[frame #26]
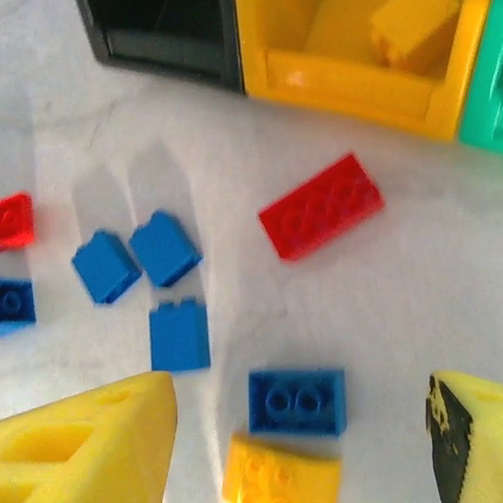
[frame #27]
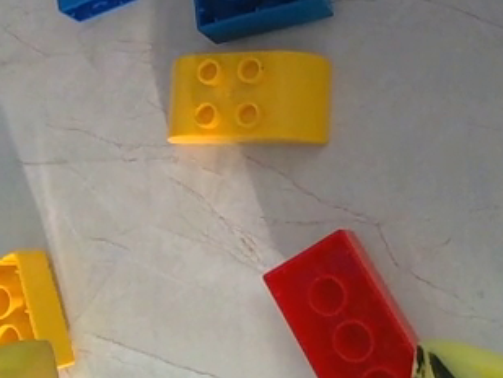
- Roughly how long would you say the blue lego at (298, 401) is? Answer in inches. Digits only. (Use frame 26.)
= 2.0
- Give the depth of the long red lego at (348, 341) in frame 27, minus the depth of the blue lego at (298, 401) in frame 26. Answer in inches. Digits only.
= -1.4
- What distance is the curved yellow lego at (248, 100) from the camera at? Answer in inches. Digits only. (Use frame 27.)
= 9.0
